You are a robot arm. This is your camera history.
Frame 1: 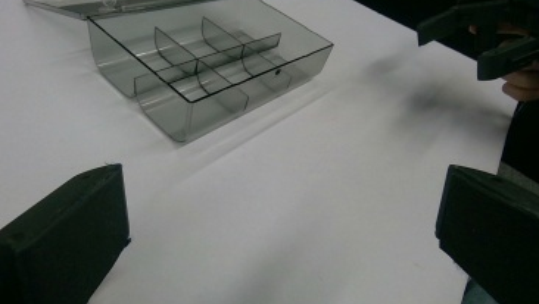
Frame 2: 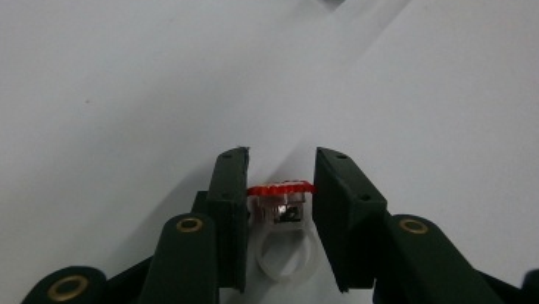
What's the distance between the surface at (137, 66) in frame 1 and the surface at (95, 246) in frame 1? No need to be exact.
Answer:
178 millimeters.
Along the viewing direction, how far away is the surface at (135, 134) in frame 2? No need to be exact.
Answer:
124 millimeters.
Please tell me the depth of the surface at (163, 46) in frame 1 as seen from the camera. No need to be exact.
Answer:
291 millimeters.
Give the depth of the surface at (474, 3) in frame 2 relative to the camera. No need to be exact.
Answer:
174 millimeters.
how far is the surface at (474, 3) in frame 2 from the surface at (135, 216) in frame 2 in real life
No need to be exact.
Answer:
197 millimeters.
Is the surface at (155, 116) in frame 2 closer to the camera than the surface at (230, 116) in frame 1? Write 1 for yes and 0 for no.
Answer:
1
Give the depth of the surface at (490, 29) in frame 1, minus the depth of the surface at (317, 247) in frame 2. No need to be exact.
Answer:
204 millimeters.
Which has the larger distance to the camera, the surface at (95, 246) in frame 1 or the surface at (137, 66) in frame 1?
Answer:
The surface at (137, 66) in frame 1.
